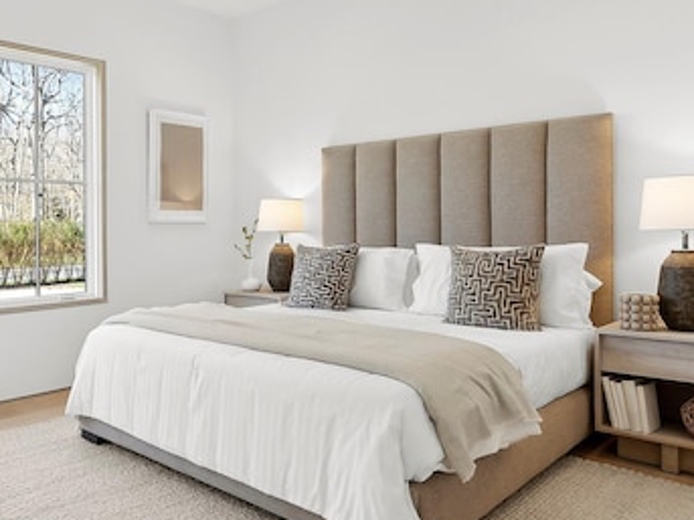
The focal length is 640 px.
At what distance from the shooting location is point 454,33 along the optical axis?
13.6 ft

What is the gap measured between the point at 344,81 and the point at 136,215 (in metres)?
1.82

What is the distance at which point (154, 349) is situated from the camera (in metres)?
2.75

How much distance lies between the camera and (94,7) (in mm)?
4203

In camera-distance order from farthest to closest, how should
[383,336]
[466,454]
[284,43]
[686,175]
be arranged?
[284,43]
[686,175]
[383,336]
[466,454]

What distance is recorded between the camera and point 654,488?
9.57 feet

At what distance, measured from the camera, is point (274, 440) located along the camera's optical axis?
226 cm

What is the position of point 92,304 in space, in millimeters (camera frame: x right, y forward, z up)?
(-1796, 4284, -317)

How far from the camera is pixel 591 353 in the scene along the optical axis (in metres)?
3.32

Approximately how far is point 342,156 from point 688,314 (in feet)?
7.66

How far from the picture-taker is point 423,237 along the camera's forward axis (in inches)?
164

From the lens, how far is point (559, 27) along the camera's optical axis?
12.3 feet

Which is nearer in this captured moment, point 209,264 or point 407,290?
point 407,290

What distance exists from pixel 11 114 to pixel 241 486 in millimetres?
2908

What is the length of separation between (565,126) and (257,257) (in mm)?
2603

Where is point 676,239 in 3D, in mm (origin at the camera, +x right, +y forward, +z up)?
(1616, 3503, 109)

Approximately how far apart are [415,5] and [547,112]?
1.17 meters

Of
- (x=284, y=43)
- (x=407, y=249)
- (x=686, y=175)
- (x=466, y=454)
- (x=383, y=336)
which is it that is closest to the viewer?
(x=466, y=454)

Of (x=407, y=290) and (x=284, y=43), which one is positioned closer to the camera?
(x=407, y=290)

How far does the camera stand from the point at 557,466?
3123 millimetres

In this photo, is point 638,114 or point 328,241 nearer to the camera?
point 638,114

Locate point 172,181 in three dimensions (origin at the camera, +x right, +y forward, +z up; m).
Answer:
(-1.36, 4.80, 0.62)

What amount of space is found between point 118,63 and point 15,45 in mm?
783
